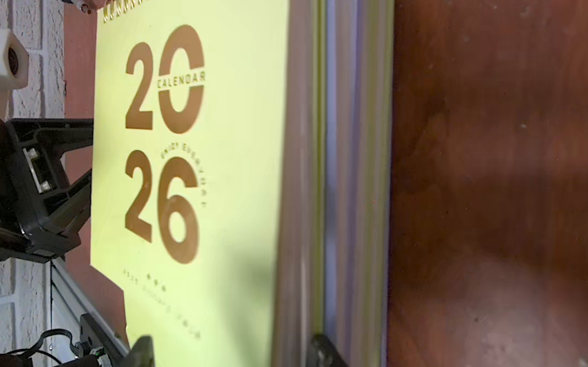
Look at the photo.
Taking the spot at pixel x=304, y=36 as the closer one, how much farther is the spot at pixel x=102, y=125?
Around 8.9 cm deeper.

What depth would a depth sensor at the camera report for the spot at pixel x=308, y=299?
Somewhere near 9.9 cm.

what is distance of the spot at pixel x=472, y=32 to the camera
12.3 cm, roughly.

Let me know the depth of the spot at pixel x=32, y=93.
Around 54.1 cm.

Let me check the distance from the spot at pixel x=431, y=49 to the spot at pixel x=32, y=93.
The distance is about 63.5 cm.

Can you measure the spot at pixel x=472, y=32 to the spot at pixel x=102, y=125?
It comes to 16.5 cm.

